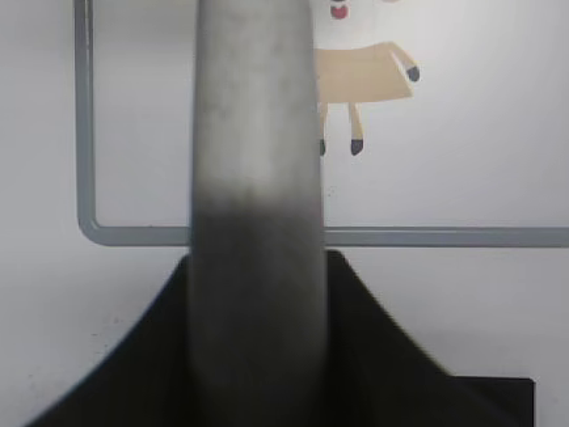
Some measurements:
What's the camera's distance to point (551, 224)?
a) 17 centimeters
b) 10 centimeters
c) 27 centimeters
Answer: c) 27 centimeters
what is distance of point (472, 333) to the camera
a) 12 centimeters
b) 18 centimeters
c) 28 centimeters
d) 44 centimeters
Answer: c) 28 centimeters
For this image, determine the depth of point (105, 37).
a) 43 centimeters
b) 28 centimeters
Answer: b) 28 centimeters
how far away is point (51, 39) from the camera in this shot
a) 28 centimeters
b) 13 centimeters
c) 3 centimeters
d) 6 centimeters
Answer: a) 28 centimeters
How far is it from point (76, 197) over to point (551, 224)?
a) 21 centimeters
b) 12 centimeters
c) 36 centimeters
Answer: a) 21 centimeters
What's the distance from my viewpoint to point (76, 197)?
a) 29 centimeters
b) 18 centimeters
Answer: a) 29 centimeters
